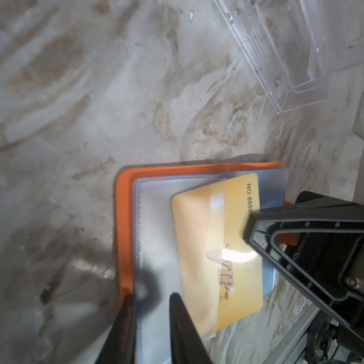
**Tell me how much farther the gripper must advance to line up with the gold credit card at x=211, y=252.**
I'd say 2.6 cm.

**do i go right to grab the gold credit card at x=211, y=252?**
Yes.

